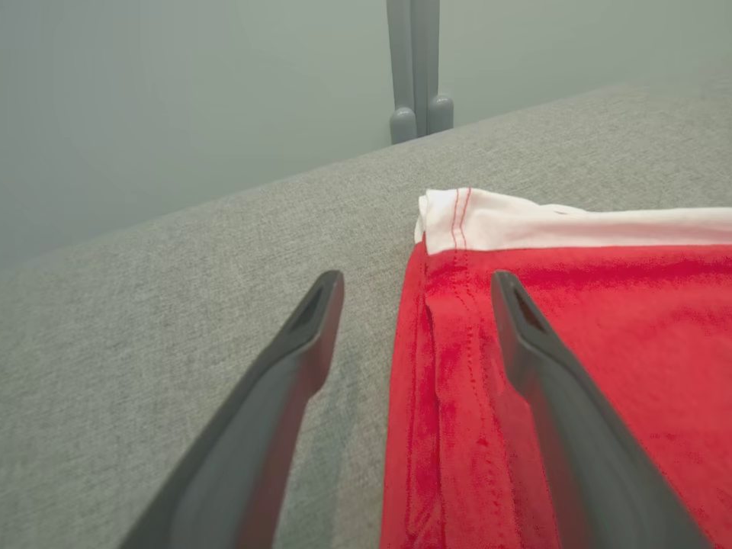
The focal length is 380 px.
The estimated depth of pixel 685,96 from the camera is 25.2 cm.
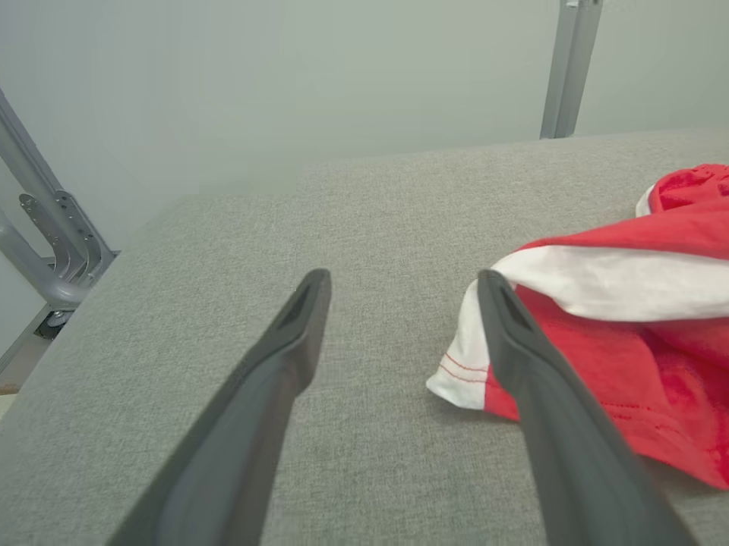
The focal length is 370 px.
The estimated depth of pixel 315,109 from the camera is 66.8 cm.
